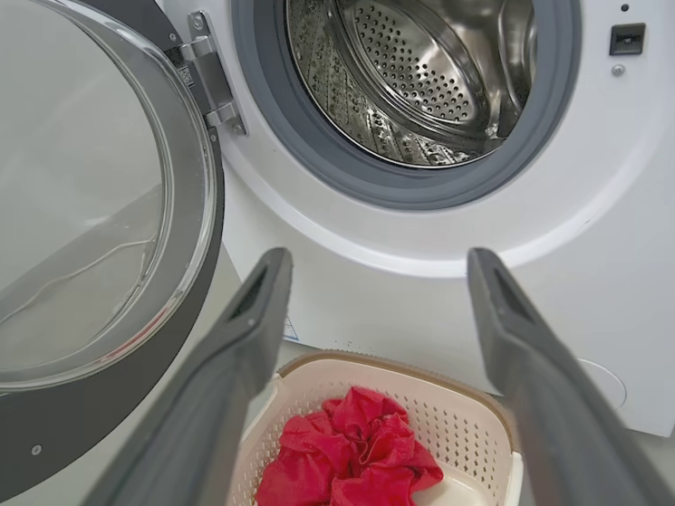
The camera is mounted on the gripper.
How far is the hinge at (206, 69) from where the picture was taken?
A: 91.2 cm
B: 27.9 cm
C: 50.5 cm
C: 50.5 cm
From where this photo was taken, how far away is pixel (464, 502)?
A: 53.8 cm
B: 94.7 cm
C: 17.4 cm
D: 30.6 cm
A: 53.8 cm
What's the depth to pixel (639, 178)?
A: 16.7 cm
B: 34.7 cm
B: 34.7 cm
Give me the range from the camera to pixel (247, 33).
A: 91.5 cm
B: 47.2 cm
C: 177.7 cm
B: 47.2 cm
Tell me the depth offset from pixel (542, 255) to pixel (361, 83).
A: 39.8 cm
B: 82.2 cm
A: 39.8 cm
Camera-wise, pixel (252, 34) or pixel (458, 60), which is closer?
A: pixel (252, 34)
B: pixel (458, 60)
A: pixel (252, 34)
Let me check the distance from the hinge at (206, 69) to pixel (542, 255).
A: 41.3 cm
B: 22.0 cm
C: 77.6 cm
A: 41.3 cm
